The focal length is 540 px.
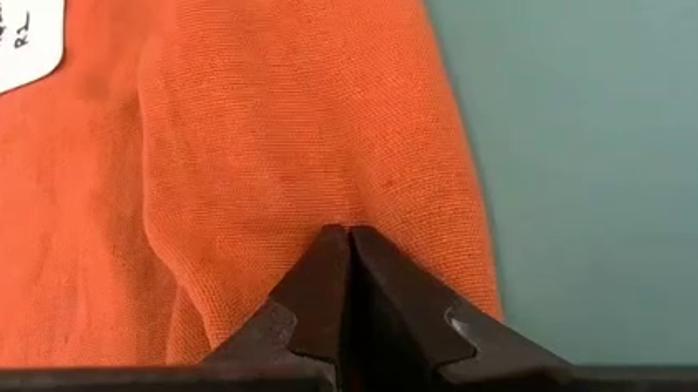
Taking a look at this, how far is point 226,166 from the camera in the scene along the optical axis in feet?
0.38

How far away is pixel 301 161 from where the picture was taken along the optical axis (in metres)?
0.11

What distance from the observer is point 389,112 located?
0.11 m

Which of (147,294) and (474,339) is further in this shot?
(147,294)

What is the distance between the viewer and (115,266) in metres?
0.12

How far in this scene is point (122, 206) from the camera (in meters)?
0.12

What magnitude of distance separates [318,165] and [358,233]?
0.060ft

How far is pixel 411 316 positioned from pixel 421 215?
0.04 meters

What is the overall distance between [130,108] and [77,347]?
57 millimetres

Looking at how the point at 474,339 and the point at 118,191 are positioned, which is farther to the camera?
the point at 118,191

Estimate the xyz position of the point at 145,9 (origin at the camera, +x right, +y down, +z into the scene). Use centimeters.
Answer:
(-5.3, -4.8, 13.2)

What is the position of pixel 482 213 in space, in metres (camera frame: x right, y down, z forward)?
(0.025, 0.003, 0.105)

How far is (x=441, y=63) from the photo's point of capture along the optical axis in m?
0.11

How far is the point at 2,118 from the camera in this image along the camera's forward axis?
0.14 m

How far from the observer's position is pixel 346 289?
0.267 feet

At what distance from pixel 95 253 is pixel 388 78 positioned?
0.08 meters

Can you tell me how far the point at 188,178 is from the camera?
4.54 inches

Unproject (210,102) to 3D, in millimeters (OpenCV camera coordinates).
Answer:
(-31, -21, 117)

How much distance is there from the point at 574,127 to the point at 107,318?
0.346 feet

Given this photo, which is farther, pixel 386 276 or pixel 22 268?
pixel 22 268
